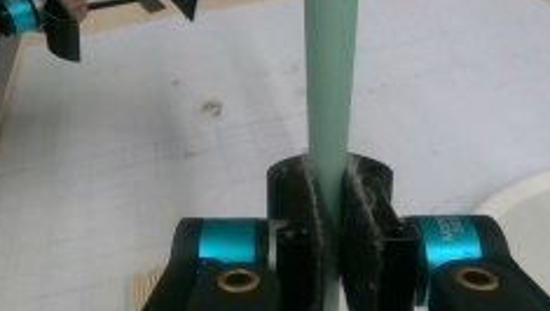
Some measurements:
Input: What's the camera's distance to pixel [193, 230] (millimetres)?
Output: 86mm from the camera.
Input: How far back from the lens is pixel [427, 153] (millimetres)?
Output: Somewhere near 346mm.
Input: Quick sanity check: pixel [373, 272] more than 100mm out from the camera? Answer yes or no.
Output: no
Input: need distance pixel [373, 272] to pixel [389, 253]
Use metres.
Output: 0.005m
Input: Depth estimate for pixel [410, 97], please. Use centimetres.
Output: The camera is 39.5cm from pixel [410, 97].
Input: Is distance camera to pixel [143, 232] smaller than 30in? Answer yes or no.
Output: yes
